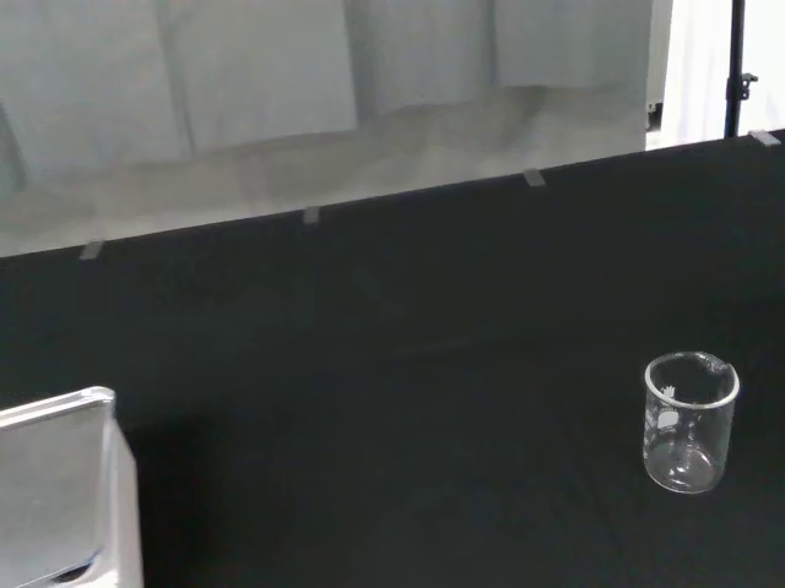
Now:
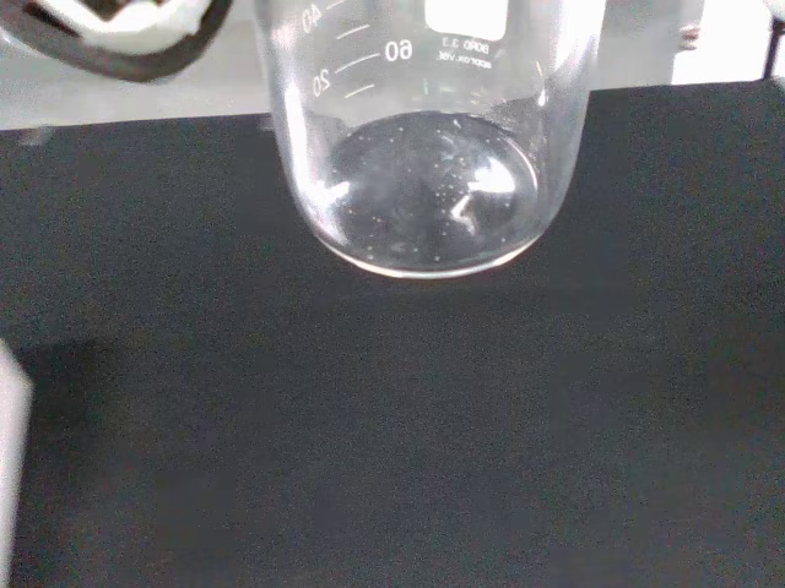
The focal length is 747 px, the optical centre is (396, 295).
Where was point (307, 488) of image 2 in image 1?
[415, 515]
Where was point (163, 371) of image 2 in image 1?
[251, 434]
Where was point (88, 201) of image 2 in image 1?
[138, 298]
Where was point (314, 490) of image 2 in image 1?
[422, 516]
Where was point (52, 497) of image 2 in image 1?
[172, 556]
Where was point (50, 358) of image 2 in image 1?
[138, 436]
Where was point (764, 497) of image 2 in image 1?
out of view
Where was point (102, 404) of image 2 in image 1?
[200, 469]
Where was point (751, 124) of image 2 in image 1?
[726, 172]
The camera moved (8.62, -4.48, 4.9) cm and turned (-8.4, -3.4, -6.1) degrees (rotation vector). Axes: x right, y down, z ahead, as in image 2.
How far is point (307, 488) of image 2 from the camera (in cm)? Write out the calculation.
Match in image 1: (415, 515)
Lens distortion: small
Without the rotation = (415, 515) rotated by (8.4, 3.4, 6.1) degrees = (441, 404)
Disparity in x = 441 - 307 = 134 px
Pixels from centre = 441 - 396 = 45 px
Depth = (focal length · move right - pixels from centre · move ahead) / disparity = (747 · 8.62 - 45 · 4.9) / 134 = (6439.14 - 220.5) / 134 = 6218.64 / 134 = 46.4 cm
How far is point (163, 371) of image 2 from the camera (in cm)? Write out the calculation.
Match in image 1: (251, 434)
Lens distortion: small
Without the rotation = (251, 434) rotated by (8.4, 3.4, 6.1) degrees = (290, 309)
Disparity in x = 290 - 163 = 127 px
Pixels from centre = 290 - 396 = -106 px
Depth = (focal length · move right - pixels from centre · move ahead) / disparity = (747 · 8.62 - (-106) · 4.9) / 127 = (6439.14 - (-519.4)) / 127 = 6958.54 / 127 = 54.8 cm
